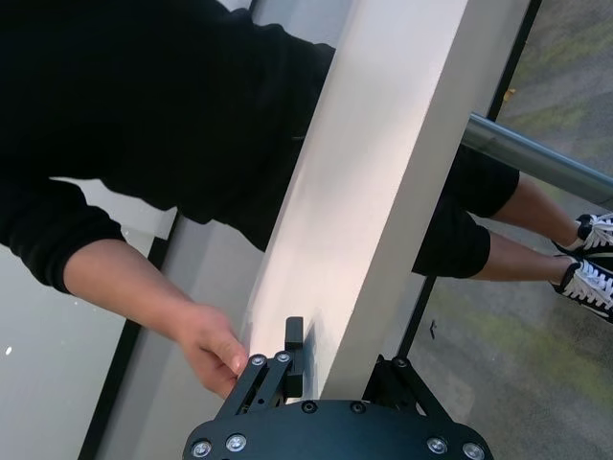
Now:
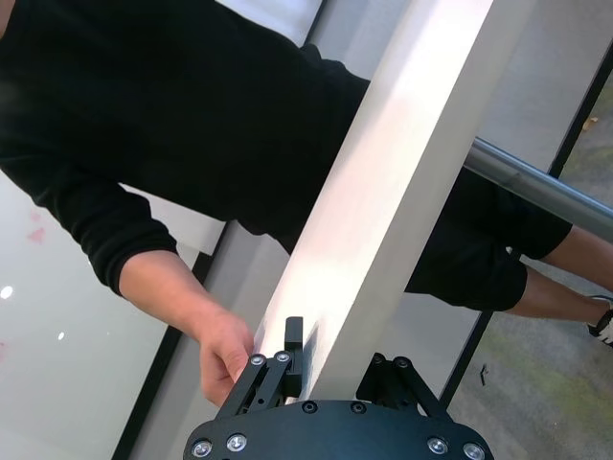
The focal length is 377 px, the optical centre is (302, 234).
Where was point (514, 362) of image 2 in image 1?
[458, 314]
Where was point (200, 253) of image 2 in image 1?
[156, 238]
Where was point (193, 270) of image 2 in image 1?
[150, 258]
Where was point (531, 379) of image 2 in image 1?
[472, 326]
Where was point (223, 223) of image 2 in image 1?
[176, 207]
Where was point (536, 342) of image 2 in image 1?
[475, 293]
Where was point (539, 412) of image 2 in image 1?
[480, 353]
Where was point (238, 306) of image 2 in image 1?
[198, 289]
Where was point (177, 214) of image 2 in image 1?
[128, 200]
